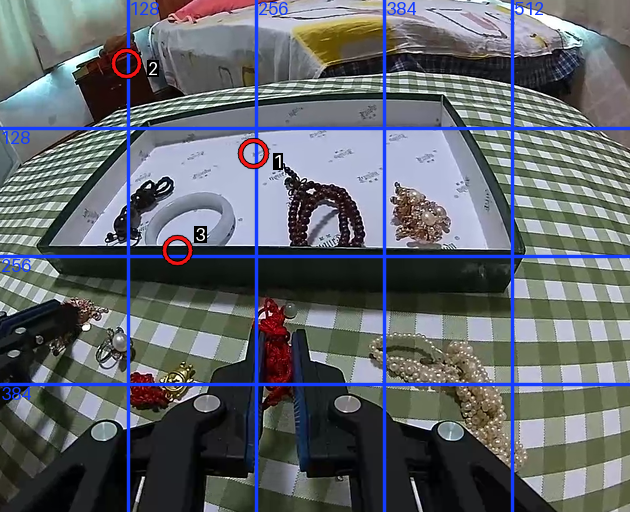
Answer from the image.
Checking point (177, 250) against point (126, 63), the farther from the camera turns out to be point (126, 63).
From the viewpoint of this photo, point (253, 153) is 30.0 centimeters away.
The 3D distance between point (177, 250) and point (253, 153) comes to 16.1 centimeters.
